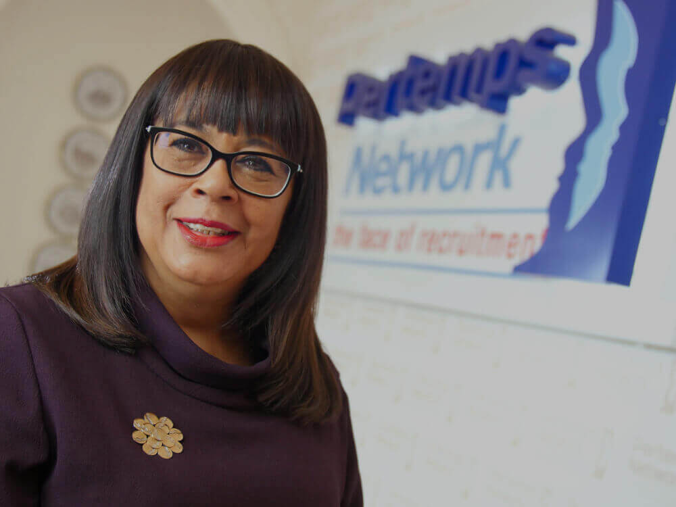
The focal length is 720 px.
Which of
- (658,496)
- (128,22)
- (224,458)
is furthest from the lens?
(128,22)

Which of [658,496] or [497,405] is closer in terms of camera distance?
[658,496]

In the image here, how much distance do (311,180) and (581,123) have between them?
153cm

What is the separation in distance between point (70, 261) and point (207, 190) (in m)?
0.36

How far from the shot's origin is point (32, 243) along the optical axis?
211 inches

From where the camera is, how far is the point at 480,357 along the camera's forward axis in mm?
3082

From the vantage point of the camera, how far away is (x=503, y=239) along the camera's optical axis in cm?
302

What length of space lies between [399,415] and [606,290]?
4.20 feet

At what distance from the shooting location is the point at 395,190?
3719mm

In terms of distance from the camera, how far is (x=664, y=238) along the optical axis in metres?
2.31

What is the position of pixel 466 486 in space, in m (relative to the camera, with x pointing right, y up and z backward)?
(0.53, -0.97, -3.01)

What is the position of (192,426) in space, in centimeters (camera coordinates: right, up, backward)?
(-28, -33, -138)

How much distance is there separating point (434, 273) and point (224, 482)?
2113 mm

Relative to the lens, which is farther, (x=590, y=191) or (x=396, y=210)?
(x=396, y=210)

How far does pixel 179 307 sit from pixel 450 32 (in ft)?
8.50

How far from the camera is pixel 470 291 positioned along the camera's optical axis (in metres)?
3.14

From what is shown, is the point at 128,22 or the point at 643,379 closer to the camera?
the point at 643,379

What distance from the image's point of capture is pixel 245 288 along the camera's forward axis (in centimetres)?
169

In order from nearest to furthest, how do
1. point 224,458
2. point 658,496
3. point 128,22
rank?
point 224,458 → point 658,496 → point 128,22

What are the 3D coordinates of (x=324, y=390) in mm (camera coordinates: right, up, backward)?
(-32, -330, -1746)

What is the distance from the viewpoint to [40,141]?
5391 millimetres

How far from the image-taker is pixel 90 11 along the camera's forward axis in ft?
17.7

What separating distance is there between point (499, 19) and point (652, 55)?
0.99 m
